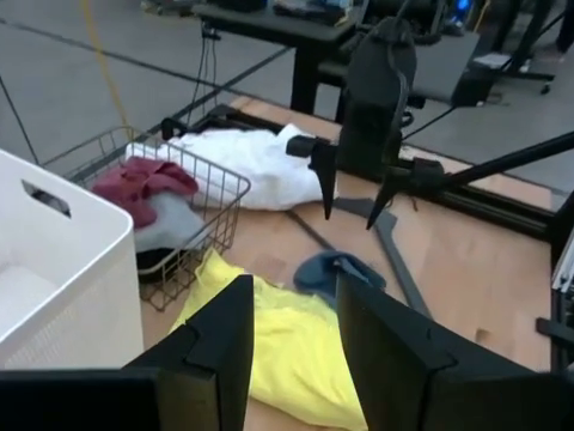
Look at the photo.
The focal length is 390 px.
Of the spot at (x=152, y=111) and the spot at (x=423, y=390), nearest the camera position is the spot at (x=423, y=390).
Of the spot at (x=501, y=133) and the spot at (x=168, y=183), nearest the camera position is the spot at (x=168, y=183).
Of the spot at (x=483, y=266) and the spot at (x=207, y=92), nearest the camera position is the spot at (x=483, y=266).
Measured in 3D, the distance from the spot at (x=483, y=266) to the spot at (x=207, y=92) is 111.8 in.
